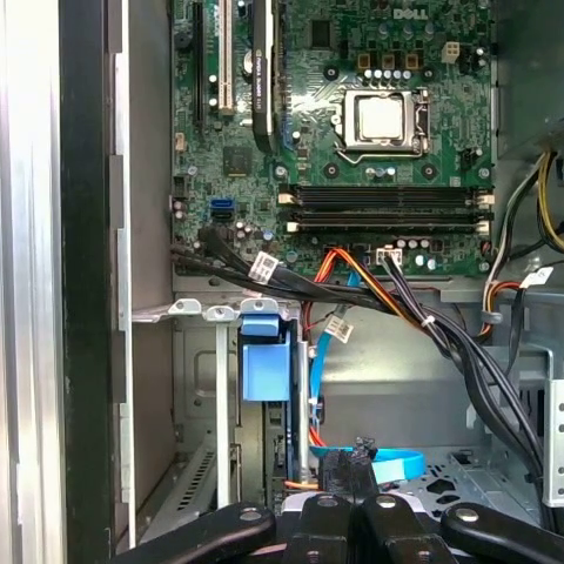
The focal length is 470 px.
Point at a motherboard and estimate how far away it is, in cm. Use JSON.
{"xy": [334, 128], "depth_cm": 35.5}
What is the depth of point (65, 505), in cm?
19.6
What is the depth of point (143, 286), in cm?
27.8
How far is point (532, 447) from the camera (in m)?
0.25
